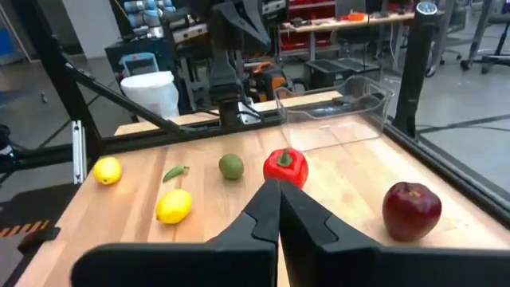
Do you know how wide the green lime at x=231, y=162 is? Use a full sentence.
The width of the green lime at x=231, y=162 is 0.049m.
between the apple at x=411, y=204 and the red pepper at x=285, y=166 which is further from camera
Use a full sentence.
Between the red pepper at x=285, y=166 and the apple at x=411, y=204, the one that lies farther from the camera is the red pepper.
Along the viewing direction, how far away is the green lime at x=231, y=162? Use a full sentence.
The distance from the camera to the green lime at x=231, y=162 is 0.526m.
